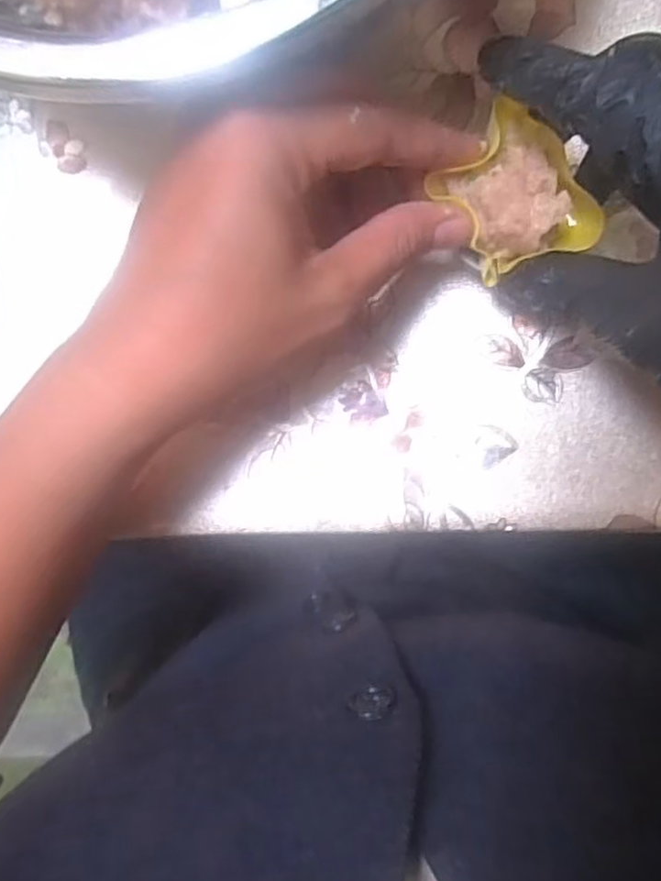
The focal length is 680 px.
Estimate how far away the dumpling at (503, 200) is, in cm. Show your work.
Edge pixels: (496, 97), (593, 248)
Actual size ≈ 6.2 cm
Apparent size = √((593 - 496)² + (248 - 97)²) = 179 px
Depth = focal length · actual size / apparent size = 680 · 6.2 / 179 = 23.6 cm
